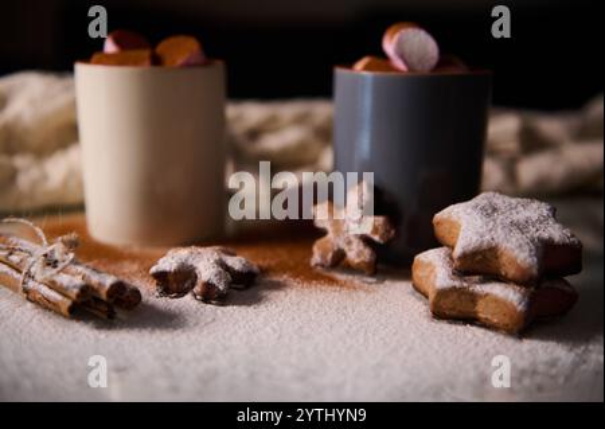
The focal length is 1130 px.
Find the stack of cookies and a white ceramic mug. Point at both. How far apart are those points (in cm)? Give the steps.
Stack of cookies: pixel (499, 262), depth ≈ 49.2 cm
White ceramic mug: pixel (152, 152), depth ≈ 58.7 cm
Difference across the image ≈ 17.2 cm
Depth difference = 58.7 − 49.2 = 9.5 cm
Distance = √(difference across the image² + depth difference²) = √(17.2² + 9.5²) = 19.6 cm
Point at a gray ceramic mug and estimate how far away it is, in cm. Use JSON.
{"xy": [412, 144], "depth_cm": 55.7}
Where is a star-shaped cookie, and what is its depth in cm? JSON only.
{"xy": [487, 295], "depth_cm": 49.1}
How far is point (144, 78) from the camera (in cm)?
57.4
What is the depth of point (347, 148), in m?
0.577
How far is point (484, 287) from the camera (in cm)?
49.2
